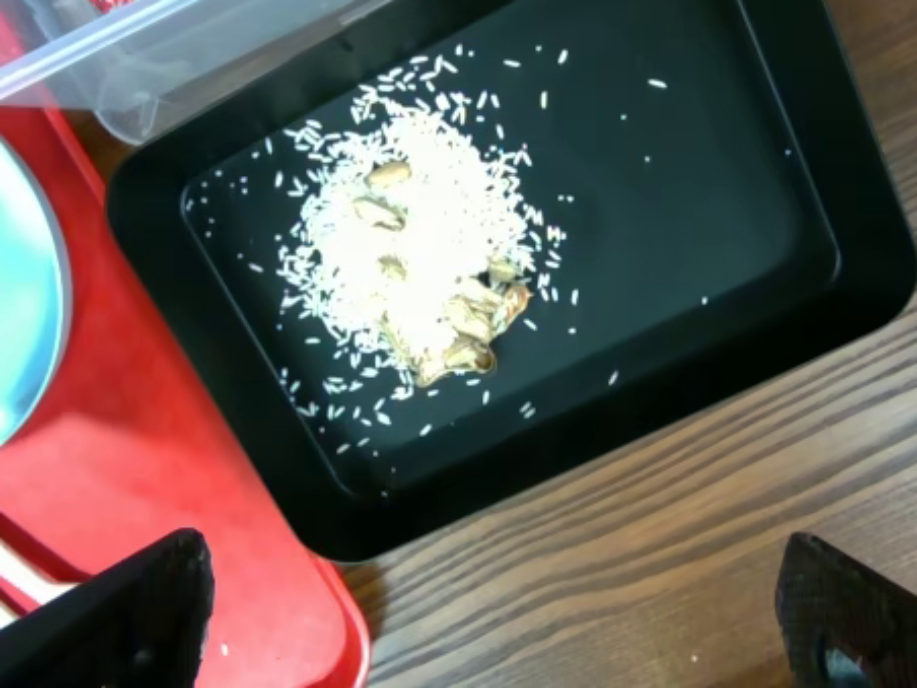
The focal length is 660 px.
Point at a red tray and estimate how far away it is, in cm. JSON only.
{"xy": [122, 465], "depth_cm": 30.9}
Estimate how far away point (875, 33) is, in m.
0.26
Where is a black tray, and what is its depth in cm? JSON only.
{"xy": [739, 260], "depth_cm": 28.2}
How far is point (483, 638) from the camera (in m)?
0.32
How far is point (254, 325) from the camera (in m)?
0.29
